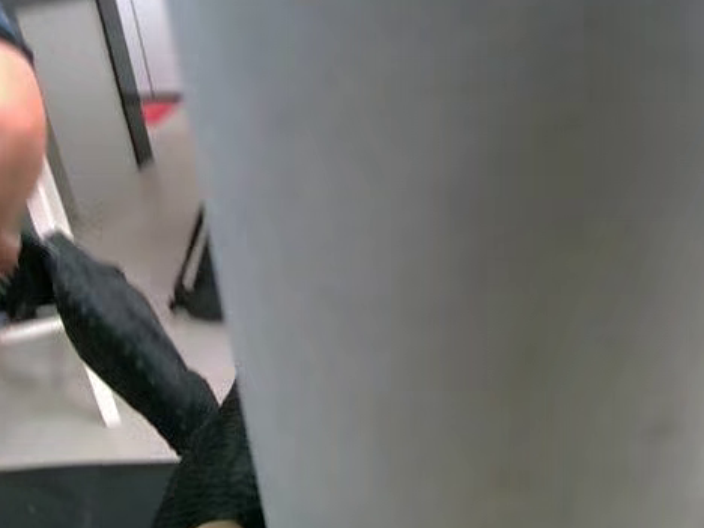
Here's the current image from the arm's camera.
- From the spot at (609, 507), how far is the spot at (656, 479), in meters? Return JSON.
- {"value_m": 0.005}
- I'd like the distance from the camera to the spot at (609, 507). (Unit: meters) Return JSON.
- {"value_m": 0.054}
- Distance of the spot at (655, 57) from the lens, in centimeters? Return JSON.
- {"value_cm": 4.0}
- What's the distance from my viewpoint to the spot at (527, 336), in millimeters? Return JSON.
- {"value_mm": 48}
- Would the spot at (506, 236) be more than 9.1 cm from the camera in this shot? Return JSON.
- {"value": false}
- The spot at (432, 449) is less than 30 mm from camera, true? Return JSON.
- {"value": false}
